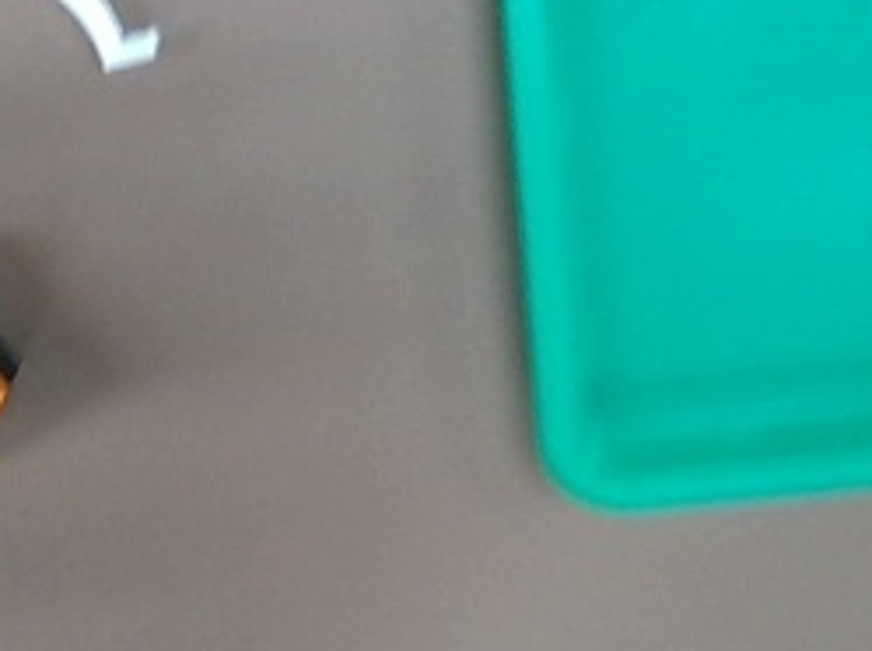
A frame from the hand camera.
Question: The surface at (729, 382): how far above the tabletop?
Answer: 0.000m

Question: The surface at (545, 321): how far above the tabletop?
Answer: 0.026m

